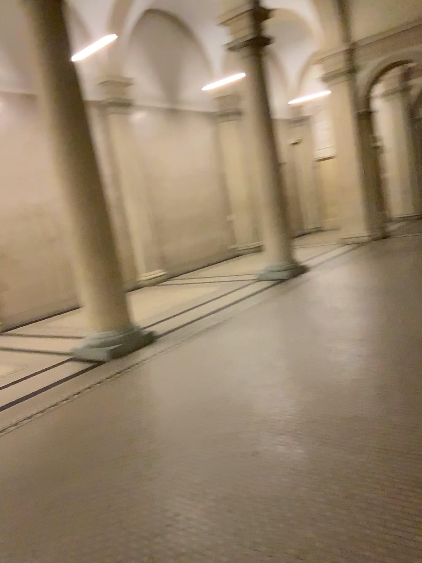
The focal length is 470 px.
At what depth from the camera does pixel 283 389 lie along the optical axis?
139 inches

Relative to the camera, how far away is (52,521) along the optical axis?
2.39 meters

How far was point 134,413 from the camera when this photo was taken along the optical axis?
3.60m

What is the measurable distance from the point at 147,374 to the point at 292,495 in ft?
8.15

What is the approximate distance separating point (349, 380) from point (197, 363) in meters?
1.60

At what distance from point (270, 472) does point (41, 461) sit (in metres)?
1.55

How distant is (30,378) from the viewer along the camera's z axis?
4895mm

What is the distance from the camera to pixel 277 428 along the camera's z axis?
2.93 meters

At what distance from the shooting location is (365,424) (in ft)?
9.15

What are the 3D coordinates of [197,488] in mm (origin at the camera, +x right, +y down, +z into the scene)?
(-64, 1113, 2447)

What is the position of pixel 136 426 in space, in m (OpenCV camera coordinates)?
(-0.53, 1.08, 3.34)

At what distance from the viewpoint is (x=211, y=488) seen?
243 centimetres

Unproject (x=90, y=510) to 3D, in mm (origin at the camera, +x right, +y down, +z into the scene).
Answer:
(-623, 1220, 2430)

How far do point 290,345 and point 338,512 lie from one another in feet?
8.19

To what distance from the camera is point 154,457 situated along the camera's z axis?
2.85 metres

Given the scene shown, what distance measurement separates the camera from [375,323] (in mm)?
4660
